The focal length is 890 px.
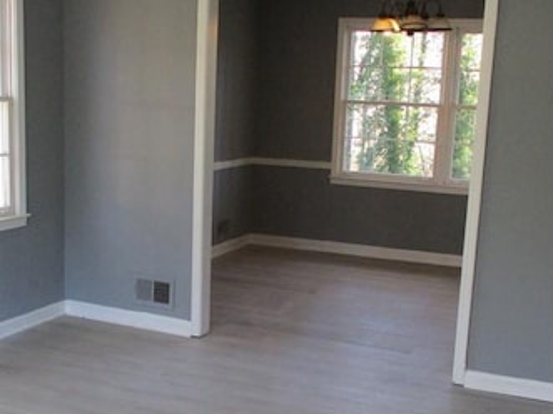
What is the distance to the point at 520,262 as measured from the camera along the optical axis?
462 centimetres

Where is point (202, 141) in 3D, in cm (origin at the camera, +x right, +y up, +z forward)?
(-43, 38, 524)

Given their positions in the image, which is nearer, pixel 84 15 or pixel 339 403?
pixel 339 403

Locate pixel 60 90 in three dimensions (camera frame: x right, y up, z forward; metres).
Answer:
(-1.33, 0.72, 5.52)

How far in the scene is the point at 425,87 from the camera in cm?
803

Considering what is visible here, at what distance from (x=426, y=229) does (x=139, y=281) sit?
3381 mm

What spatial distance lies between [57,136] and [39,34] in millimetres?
625

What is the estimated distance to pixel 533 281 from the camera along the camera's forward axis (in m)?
4.60

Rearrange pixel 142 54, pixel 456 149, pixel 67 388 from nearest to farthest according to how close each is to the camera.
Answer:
1. pixel 67 388
2. pixel 142 54
3. pixel 456 149

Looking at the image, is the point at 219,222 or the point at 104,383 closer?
the point at 104,383

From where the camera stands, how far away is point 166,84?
529 centimetres

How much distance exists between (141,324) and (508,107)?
2524mm

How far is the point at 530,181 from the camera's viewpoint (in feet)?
14.9

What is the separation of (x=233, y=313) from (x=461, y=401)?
1.97 meters

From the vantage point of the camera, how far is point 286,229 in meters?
8.60

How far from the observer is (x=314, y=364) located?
5.00m

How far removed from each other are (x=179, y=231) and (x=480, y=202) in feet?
5.85

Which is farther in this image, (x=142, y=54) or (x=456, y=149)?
(x=456, y=149)

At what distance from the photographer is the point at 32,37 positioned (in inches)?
206

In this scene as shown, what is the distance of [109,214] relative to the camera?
18.2 feet

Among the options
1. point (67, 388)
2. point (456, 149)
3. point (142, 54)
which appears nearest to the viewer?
point (67, 388)

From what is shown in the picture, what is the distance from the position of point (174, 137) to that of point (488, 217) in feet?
6.13

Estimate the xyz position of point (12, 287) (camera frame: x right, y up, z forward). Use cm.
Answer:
(-157, -48, 522)
